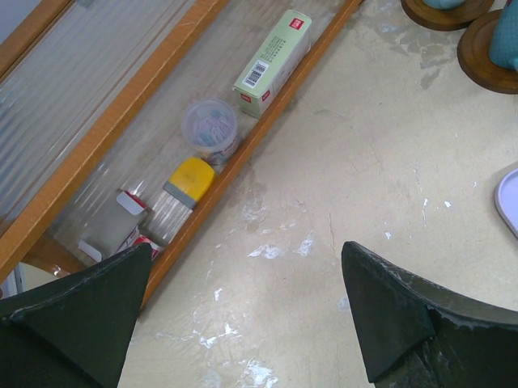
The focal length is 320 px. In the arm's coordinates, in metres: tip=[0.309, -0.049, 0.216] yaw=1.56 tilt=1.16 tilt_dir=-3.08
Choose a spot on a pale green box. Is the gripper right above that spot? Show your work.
Pale green box: at (279, 54)
Where the gripper would land: (282, 278)
Gap right in the picture ≈ 0.007 m
Gap up in the picture ≈ 0.232 m
Picture right, in the arm's axes = (cos(yaw), sin(yaw)) = (cos(1.56), sin(1.56)) = (0.011, 1.000)
Picture up, in the arm's axes = (-sin(yaw), cos(yaw)) = (-1.000, 0.011)
Move = gap right * picture right + gap up * picture up = 0.007 * (0.011, 1.000) + 0.232 * (-1.000, 0.011) = (-0.232, 0.010) m
New position = tip + move = (0.309, -0.049) + (-0.232, 0.010) = (0.077, -0.039) m
Length of the move = sqrt((-0.232)^2 + 0.010^2) = 0.232 m
Lined up (within 0.02 m)? 0.232 >= 0.02, so no
